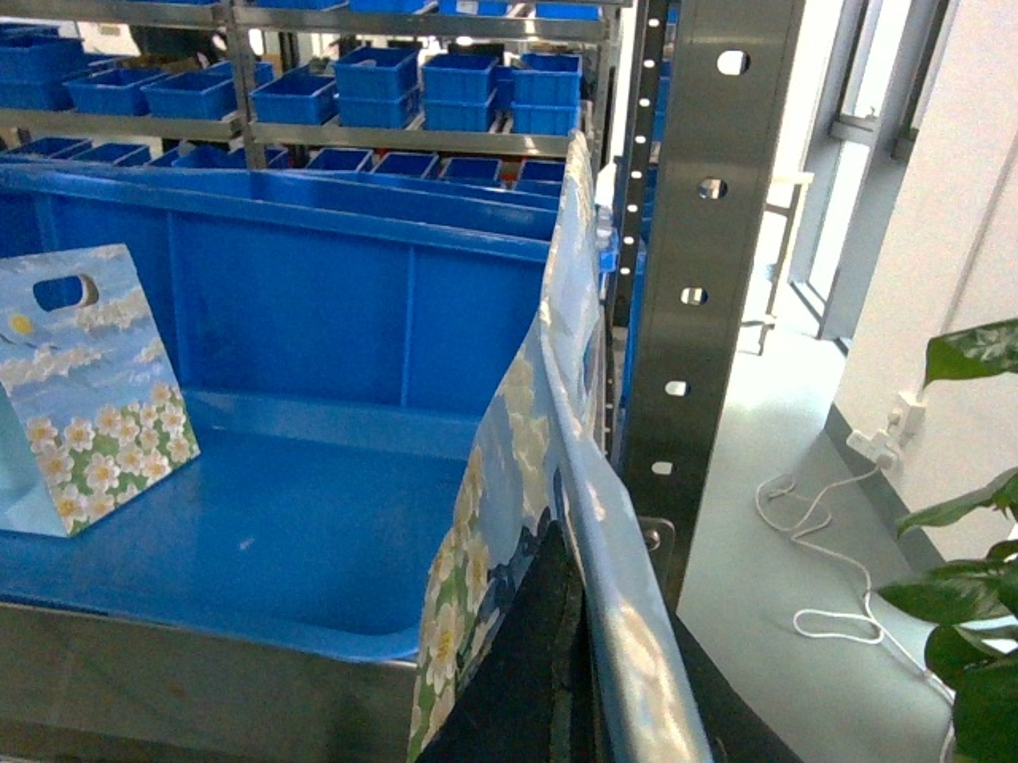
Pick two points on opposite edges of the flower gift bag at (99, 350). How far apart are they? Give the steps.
Real size ≈ 16.6 cm
Endpoints: (99, 248), (99, 518)
Apparent size = 518 − 248 = 270 px
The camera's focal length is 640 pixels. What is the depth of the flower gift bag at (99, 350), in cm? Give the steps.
Depth = focal length × real size ÷ apparent size = 640 × 16.6 ÷ 270 = 39.3 cm
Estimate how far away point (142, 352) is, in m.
0.419
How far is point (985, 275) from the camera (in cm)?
132.1
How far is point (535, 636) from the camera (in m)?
0.072
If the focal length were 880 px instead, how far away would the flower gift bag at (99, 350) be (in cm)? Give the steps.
Depth = focal length × real size ÷ apparent size = 880 × 16.6 ÷ 270 = 54.1 cm
